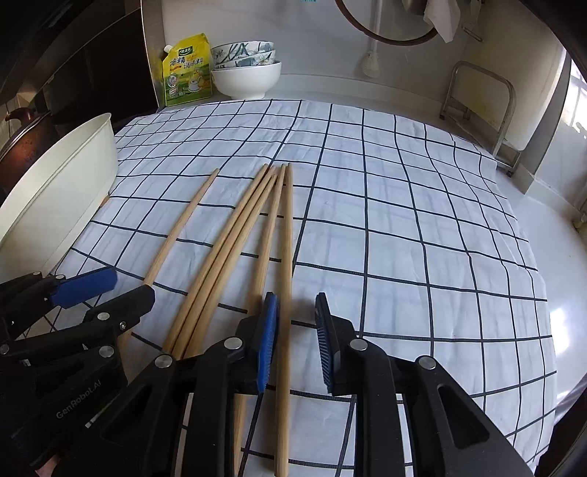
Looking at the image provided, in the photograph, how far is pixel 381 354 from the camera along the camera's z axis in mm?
70

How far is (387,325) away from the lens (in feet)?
0.391

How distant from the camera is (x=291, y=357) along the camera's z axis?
109 mm

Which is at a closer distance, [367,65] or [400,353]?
[400,353]

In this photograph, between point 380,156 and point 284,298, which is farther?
point 380,156

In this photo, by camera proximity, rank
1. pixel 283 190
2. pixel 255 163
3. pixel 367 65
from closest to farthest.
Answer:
pixel 283 190 < pixel 255 163 < pixel 367 65

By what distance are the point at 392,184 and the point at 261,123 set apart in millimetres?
194

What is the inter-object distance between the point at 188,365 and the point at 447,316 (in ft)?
0.487

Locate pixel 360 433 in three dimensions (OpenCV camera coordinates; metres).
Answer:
(0.017, 0.048, 0.043)

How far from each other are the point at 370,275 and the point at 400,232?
0.050 metres

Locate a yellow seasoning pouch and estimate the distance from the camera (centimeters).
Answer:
(189,72), 35.1 centimeters

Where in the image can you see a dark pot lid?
(20, 134)

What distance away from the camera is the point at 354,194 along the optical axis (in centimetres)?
18.5

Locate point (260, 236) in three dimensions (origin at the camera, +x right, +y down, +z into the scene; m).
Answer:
(-0.024, -0.010, 0.157)

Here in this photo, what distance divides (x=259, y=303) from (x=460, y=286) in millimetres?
143

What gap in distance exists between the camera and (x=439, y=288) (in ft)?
0.433

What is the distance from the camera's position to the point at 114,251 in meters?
0.147

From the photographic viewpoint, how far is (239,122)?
0.275 meters

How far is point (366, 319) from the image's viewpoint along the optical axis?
0.122m
